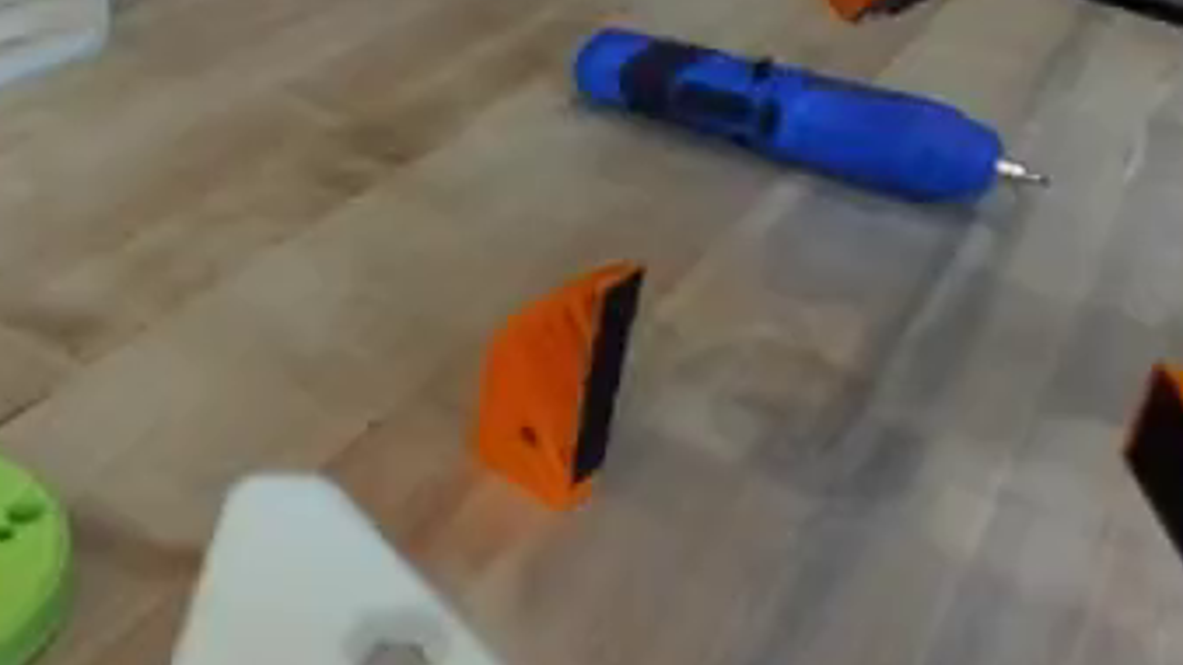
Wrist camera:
[INFO] the blue screwdriver at [880, 138] depth from viewpoint: 0.587 meters
[INFO] the blue screwdriver at [880, 138] length estimate: 0.239 meters
[INFO] width (the blue screwdriver at [880, 138]): 0.043 meters
